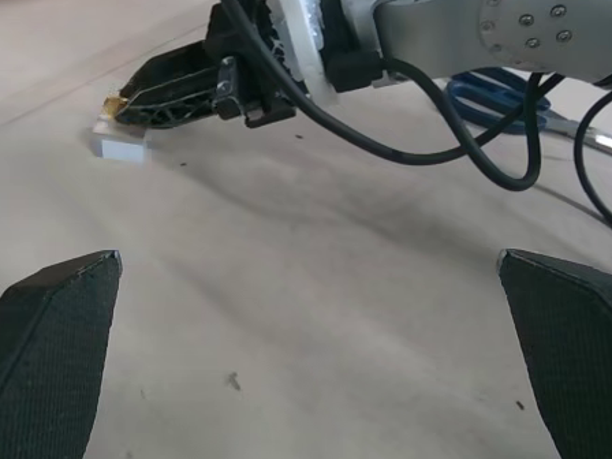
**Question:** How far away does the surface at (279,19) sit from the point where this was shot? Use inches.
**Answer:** 9.3 in

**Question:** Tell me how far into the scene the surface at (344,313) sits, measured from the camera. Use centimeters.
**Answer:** 26.3 cm

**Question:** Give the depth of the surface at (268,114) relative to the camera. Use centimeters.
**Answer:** 26.6 cm

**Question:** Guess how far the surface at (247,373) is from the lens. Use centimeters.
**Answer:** 23.3 cm

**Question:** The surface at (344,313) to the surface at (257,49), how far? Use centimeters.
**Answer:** 12.7 cm

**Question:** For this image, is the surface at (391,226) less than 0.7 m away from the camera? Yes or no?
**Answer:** Yes

